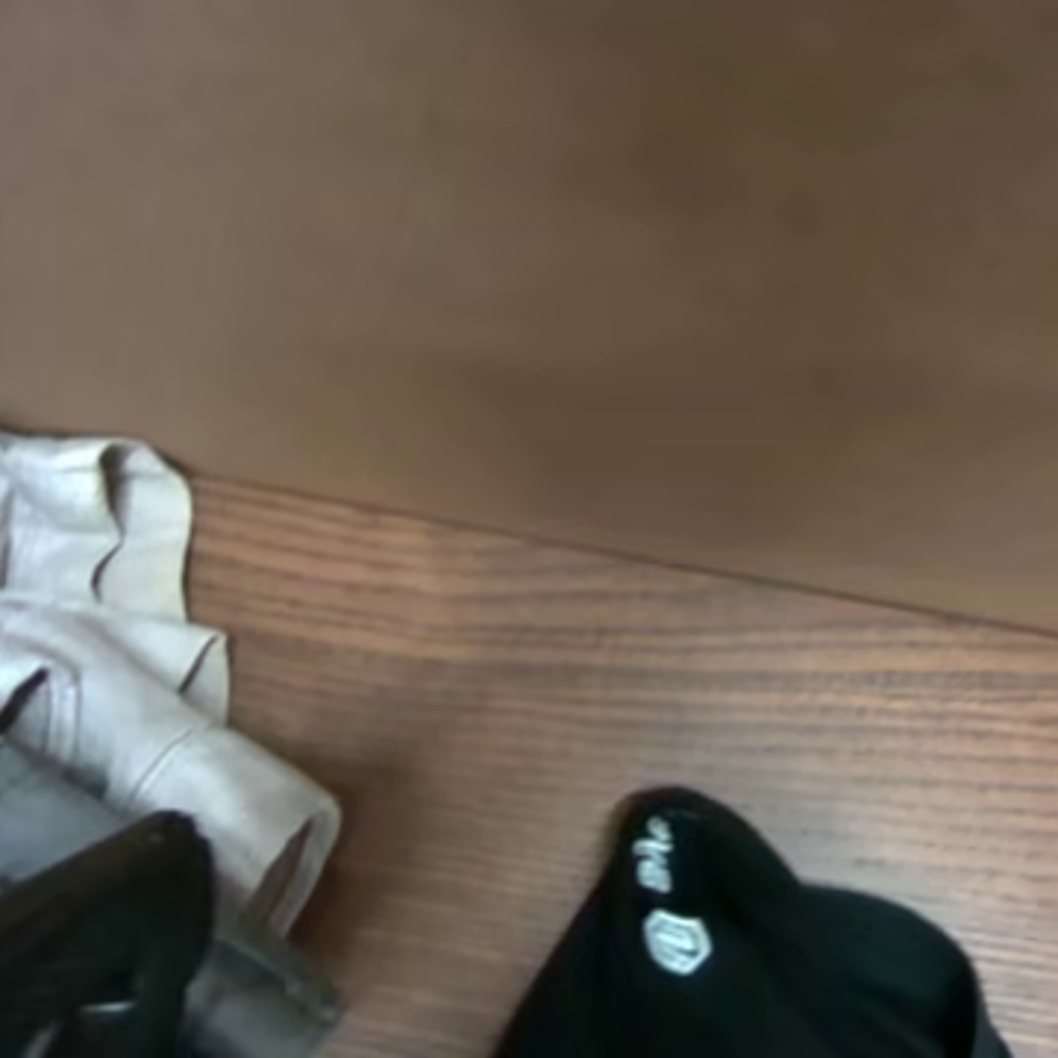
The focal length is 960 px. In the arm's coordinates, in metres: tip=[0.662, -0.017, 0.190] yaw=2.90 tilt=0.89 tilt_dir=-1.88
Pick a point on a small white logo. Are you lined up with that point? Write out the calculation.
Small white logo: at (677, 938)
Going straight down, the gripper lands at: (605, 932)
Error right in the picture ≈ 0.020 m
Error up in the picture ≈ -0.001 m
Picture right, in the arm's axes = (cos(yaw), sin(yaw)) = (cos(2.90), sin(2.90)) = (-0.971, 0.239)
Picture up, in the arm's axes = (-sin(yaw), cos(yaw)) = (-0.239, -0.971)
Move = error right × picture right + error up × picture up = 0.020 × (-0.971, 0.239) + (-0.001) × (-0.239, -0.971) = (-0.019, 0.006) m
New position = tip + move = (0.662, -0.017) + (-0.019, 0.006) = (0.643, -0.011) m
Length of the move = √((-0.019)² + 0.006²) = 0.01992 m
Lined up (within 0.02 m)? 0.01992 < 0.02, so yes
